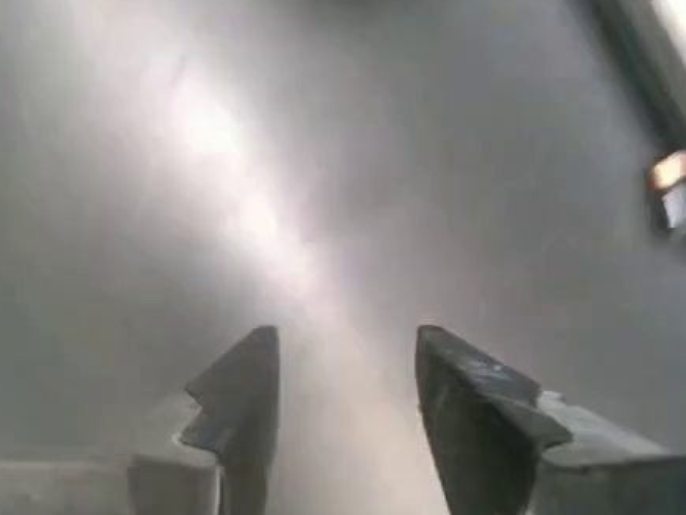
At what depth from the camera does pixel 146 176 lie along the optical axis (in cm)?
23.8

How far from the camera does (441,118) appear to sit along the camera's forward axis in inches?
11.13

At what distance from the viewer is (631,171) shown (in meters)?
0.31

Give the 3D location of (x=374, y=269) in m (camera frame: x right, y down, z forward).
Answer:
(0.015, 0.006, 0.265)

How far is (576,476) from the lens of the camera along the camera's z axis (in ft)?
0.18

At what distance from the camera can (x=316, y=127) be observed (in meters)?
0.26

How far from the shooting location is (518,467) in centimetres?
6.5

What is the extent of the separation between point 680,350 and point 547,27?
0.20m

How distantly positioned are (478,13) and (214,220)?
0.623ft

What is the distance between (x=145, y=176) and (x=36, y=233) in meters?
0.06

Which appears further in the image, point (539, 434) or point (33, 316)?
point (33, 316)

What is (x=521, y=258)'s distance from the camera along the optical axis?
11.35 inches

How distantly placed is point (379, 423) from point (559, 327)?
0.12 metres

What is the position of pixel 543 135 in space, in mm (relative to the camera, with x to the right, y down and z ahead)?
(113, -69, 299)

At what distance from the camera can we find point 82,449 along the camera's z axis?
22.1cm

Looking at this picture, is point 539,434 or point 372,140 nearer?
point 539,434

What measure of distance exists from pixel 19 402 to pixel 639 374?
12.80 inches

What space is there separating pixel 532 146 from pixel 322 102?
122mm

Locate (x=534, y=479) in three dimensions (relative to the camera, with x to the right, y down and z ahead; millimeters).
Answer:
(23, 27, 62)

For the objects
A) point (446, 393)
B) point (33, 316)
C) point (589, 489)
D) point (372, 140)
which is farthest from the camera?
point (372, 140)

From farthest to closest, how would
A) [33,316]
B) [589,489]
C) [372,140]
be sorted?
[372,140] > [33,316] > [589,489]

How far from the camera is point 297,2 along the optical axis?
0.873 ft

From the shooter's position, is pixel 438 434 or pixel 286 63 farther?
pixel 286 63
